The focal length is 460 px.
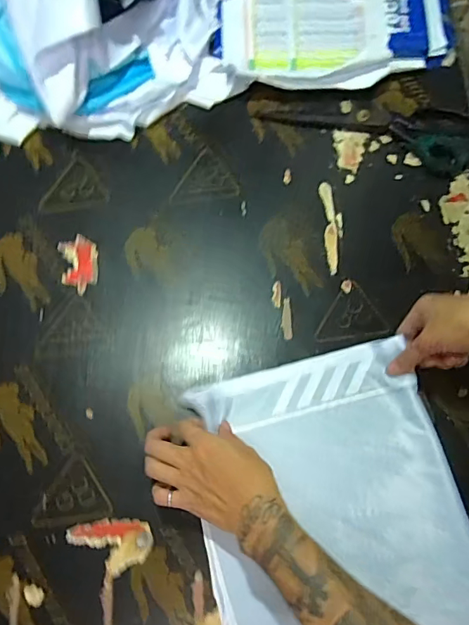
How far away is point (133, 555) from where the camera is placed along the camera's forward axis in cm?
44.9

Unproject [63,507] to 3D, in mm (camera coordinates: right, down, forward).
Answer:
(-195, 228, 475)

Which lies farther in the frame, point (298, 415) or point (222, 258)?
point (222, 258)

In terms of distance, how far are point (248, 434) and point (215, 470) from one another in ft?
0.309

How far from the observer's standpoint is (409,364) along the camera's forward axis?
50.9 cm

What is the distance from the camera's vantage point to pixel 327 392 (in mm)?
528

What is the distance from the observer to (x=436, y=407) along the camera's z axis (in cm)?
52.3

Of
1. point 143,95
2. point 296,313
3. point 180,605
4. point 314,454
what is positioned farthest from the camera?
point 143,95

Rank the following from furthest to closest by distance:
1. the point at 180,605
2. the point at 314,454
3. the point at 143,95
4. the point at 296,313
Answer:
the point at 143,95, the point at 296,313, the point at 314,454, the point at 180,605

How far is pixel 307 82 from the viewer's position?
687 mm

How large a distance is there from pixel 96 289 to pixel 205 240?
0.150 m

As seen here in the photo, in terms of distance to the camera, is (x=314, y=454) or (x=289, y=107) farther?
(x=289, y=107)

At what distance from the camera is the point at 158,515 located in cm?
47.0

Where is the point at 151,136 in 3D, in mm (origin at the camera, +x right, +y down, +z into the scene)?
(-112, -211, 683)

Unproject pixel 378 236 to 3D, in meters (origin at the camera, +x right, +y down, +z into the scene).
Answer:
(0.181, -0.078, 0.617)

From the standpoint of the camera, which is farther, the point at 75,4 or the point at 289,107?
the point at 289,107

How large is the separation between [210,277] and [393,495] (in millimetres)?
338

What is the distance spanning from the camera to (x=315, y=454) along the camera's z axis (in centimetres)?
50.3

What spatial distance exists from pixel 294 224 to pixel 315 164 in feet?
0.307

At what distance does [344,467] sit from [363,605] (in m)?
0.195

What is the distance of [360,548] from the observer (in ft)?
1.487

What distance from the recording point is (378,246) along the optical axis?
0.613 metres

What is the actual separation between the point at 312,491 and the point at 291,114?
49.7 cm
